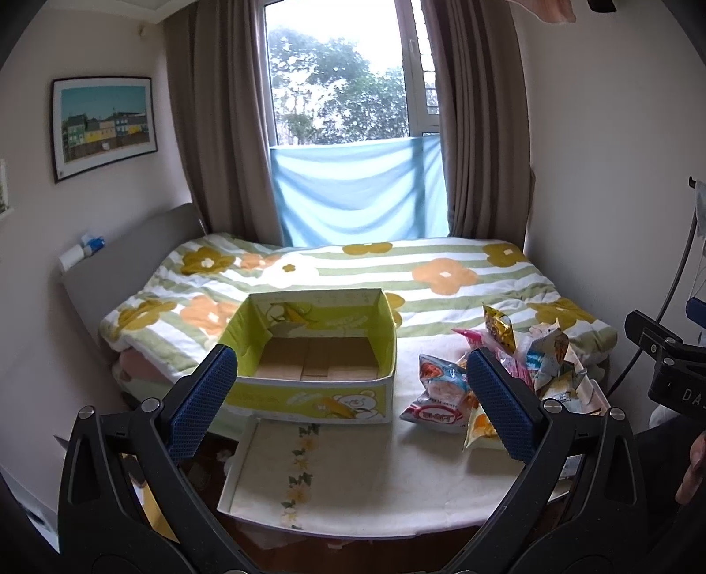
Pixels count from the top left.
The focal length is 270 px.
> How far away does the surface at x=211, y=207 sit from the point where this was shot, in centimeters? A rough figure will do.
about 155 centimeters
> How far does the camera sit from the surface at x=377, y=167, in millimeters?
about 1592 millimeters
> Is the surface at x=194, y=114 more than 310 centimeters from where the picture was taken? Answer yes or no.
no
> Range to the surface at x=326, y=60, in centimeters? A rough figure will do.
about 133 centimeters
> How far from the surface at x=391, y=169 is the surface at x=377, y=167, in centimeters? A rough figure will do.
about 9 centimeters
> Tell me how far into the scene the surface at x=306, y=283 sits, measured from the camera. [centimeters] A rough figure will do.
about 122 centimeters
